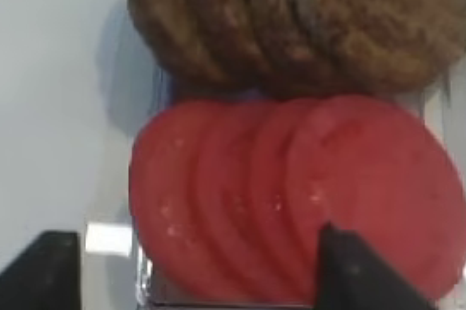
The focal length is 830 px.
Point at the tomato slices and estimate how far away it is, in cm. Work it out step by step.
Location: (297, 196)
Opposite edges: (131, 207), (465, 196)
Span in the image = sqrt((465 - 131)^2 + (207 - 196)^2) = 334 px
Physical span: about 12.8 cm
Depth = focal length * physical span / span in the image = 830 * 12.8 / 334 = 31.8 cm
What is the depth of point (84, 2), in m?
0.396
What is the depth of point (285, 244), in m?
0.293
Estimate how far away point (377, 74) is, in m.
0.319
